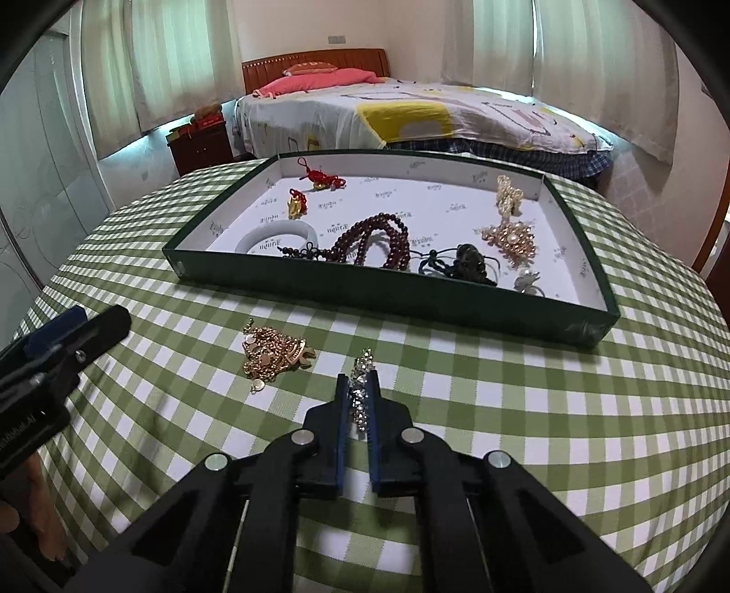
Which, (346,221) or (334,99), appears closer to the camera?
(346,221)

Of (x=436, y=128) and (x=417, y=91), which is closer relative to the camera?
(x=436, y=128)

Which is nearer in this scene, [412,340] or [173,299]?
[412,340]

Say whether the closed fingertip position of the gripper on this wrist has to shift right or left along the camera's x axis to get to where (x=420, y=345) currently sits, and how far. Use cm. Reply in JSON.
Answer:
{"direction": "right", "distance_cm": 3.5}

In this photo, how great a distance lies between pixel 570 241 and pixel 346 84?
2.140 m

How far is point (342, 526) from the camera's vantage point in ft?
0.307

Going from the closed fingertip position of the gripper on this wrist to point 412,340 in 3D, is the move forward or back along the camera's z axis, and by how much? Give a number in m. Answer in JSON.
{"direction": "forward", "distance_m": 0.027}

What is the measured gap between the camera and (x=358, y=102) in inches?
18.00

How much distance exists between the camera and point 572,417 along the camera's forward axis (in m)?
0.111

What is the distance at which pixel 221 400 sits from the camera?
138 millimetres

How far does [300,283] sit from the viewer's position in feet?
0.558

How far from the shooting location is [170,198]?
0.376 m

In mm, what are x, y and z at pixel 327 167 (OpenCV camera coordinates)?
(-34, -181, 312)

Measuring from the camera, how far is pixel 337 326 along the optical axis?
167mm

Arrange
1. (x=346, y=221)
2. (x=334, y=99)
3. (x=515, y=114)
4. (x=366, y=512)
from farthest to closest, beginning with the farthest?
(x=515, y=114), (x=334, y=99), (x=346, y=221), (x=366, y=512)

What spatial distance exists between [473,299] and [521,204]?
0.200 meters

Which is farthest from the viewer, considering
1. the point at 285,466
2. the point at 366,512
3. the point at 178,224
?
the point at 178,224

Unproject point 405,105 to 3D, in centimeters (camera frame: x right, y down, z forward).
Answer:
(10.3, -42.5, 44.6)

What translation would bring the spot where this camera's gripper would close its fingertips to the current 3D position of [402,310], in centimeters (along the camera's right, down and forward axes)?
(2.7, -3.8, 3.5)

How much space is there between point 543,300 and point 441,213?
5.85 inches

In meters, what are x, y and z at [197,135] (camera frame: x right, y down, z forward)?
(-1.155, -1.310, 1.496)

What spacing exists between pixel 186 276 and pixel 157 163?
252.5 cm

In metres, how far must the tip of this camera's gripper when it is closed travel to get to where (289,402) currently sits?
0.037

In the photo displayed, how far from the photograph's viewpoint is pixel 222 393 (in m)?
0.140

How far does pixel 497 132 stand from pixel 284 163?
1.936ft

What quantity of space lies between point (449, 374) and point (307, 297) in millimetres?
100

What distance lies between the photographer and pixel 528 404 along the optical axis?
0.399 feet
